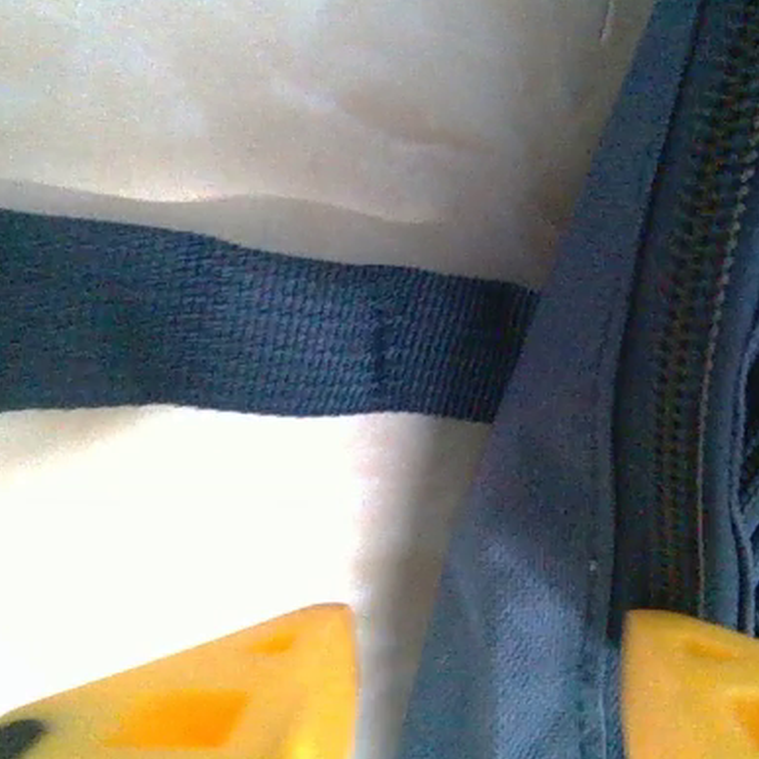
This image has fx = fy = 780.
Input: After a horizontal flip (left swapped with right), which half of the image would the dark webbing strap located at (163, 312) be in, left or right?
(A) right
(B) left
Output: A
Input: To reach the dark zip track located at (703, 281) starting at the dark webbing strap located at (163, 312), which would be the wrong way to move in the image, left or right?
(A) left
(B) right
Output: A
